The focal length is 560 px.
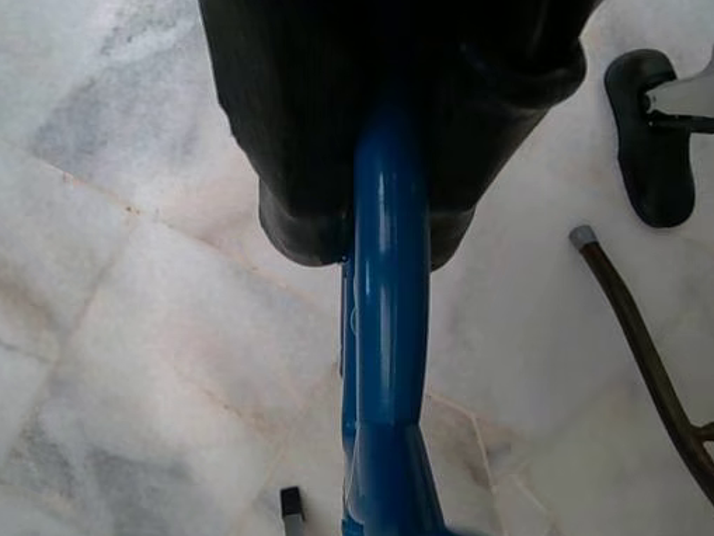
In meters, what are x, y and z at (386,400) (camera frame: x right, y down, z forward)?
(0.003, 0.016, 0.067)

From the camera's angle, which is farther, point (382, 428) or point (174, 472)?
point (174, 472)

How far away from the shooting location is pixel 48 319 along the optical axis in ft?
2.014

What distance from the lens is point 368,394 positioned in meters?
0.068

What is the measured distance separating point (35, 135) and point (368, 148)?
0.676 meters

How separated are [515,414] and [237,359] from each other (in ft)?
1.060

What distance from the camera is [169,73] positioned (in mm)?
623

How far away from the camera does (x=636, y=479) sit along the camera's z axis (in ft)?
2.106

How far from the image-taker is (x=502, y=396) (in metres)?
0.634

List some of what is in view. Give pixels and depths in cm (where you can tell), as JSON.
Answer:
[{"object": "blue hanger", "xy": [387, 369]}, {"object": "tiled floor", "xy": [61, 298], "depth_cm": 62.4}, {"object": "stand", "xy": [648, 128], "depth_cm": 62.0}]

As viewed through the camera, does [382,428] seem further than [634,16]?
No

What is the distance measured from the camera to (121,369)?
2.044 ft

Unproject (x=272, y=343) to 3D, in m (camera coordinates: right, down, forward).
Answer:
(-0.096, 0.085, 0.629)

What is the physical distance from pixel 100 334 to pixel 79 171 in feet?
0.602

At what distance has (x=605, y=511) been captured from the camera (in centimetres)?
64.2

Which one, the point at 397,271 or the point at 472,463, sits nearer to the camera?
the point at 397,271

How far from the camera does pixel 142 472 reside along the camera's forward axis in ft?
2.052

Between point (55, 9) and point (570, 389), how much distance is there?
71.5cm
